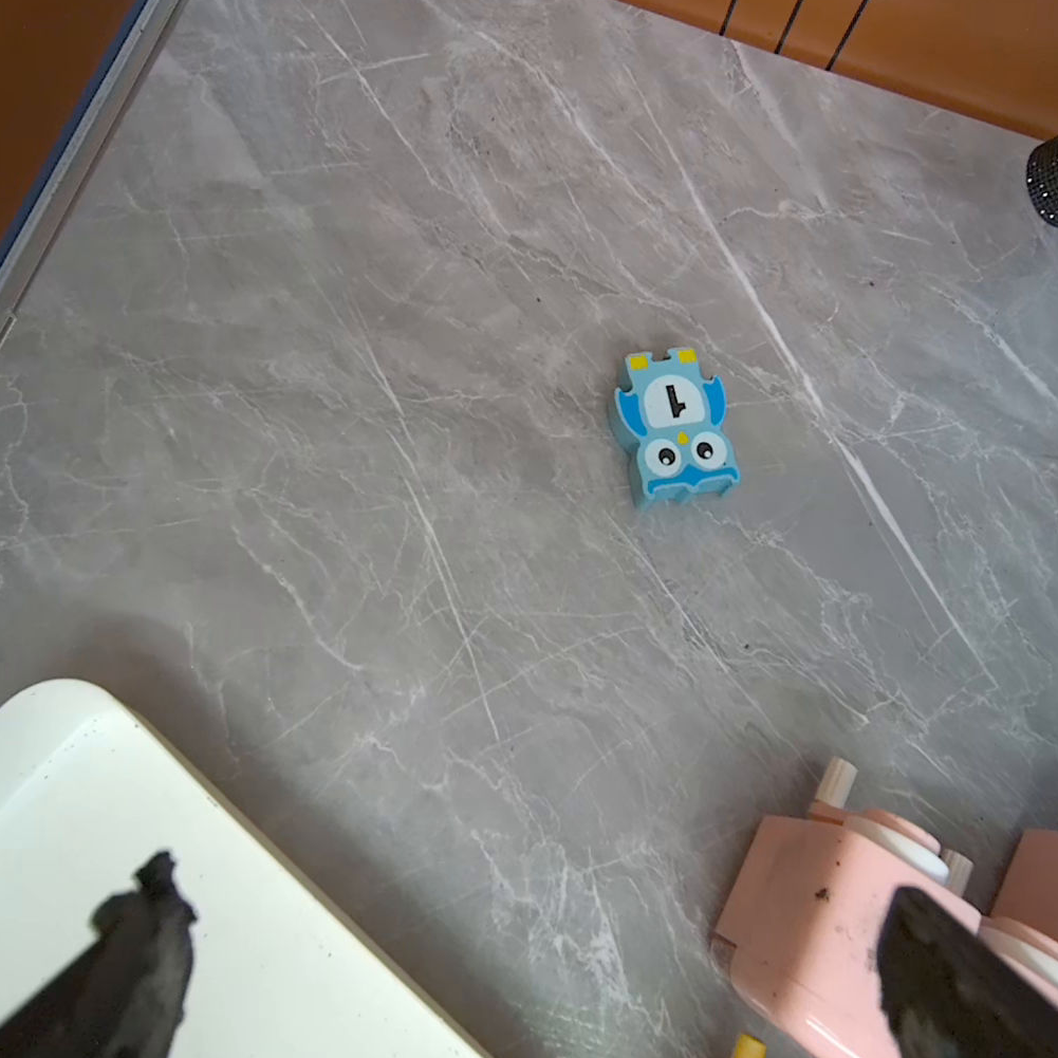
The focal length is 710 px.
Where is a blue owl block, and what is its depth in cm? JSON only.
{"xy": [665, 406], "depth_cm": 33.9}
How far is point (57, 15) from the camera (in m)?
0.391
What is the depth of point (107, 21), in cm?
42.4
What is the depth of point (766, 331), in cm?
37.9
